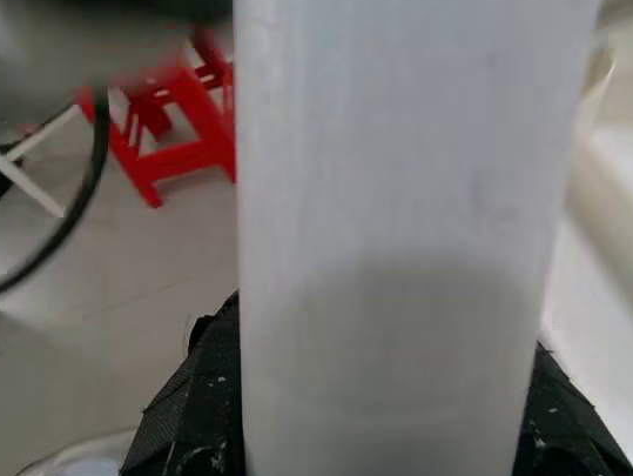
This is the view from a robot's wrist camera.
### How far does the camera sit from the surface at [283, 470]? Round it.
5 cm

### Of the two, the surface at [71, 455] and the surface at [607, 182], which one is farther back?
the surface at [71, 455]

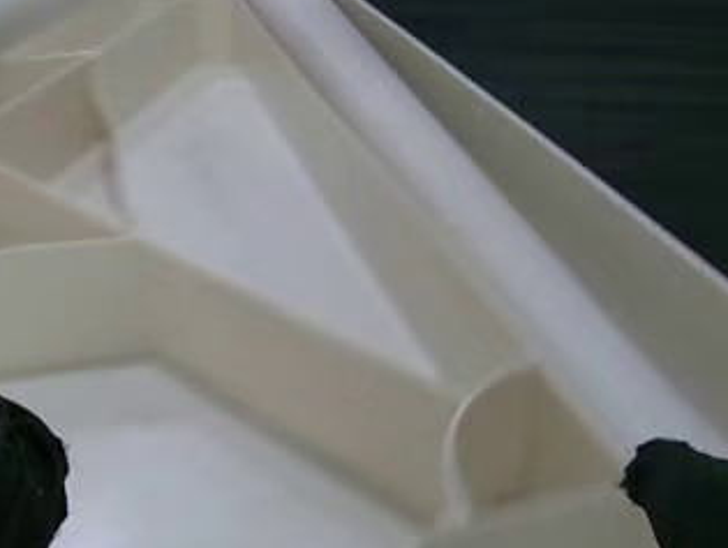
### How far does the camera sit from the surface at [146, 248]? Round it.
23 cm

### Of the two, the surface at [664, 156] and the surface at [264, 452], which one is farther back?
the surface at [664, 156]

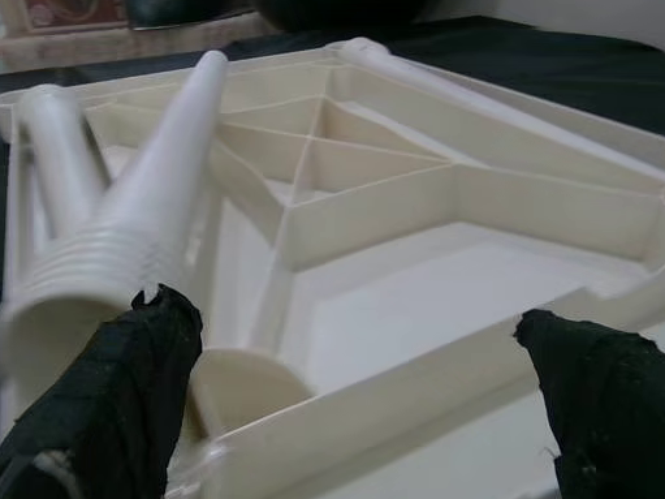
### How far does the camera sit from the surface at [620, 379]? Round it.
7 cm

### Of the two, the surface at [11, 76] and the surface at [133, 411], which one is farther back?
the surface at [11, 76]

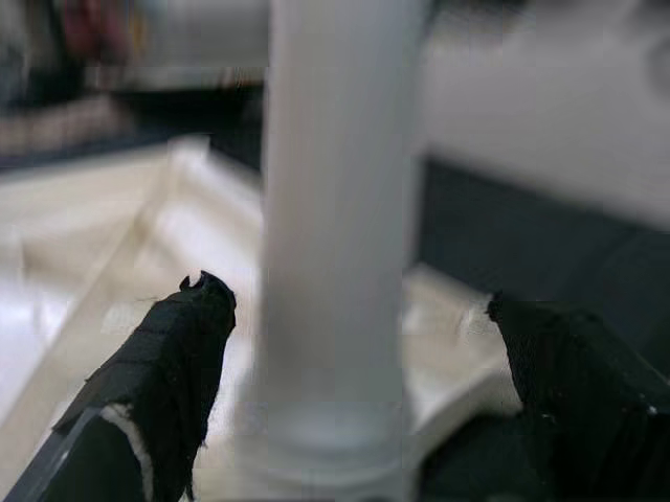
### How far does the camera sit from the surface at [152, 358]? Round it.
6 cm

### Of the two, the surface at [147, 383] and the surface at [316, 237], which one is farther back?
the surface at [316, 237]

